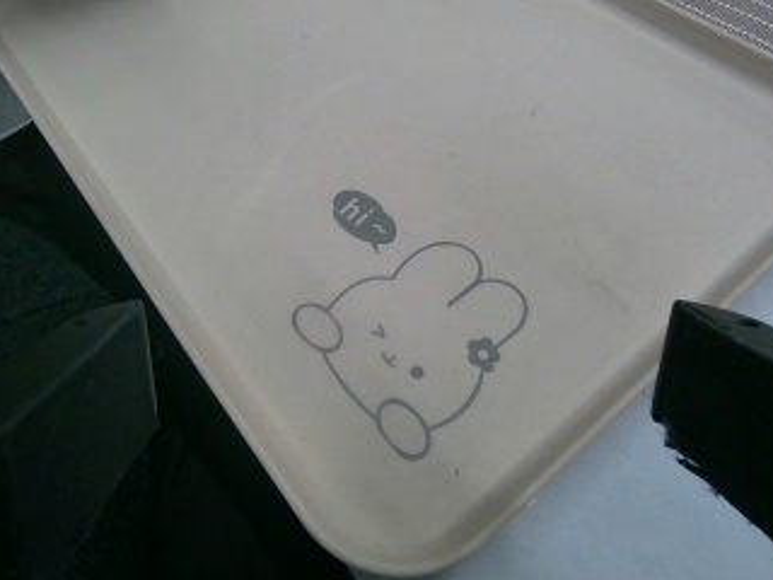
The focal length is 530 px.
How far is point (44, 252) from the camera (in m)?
0.240
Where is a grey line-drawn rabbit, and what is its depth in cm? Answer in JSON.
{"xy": [411, 346], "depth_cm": 18.5}
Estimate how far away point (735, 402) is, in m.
0.079
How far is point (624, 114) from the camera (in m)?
0.229
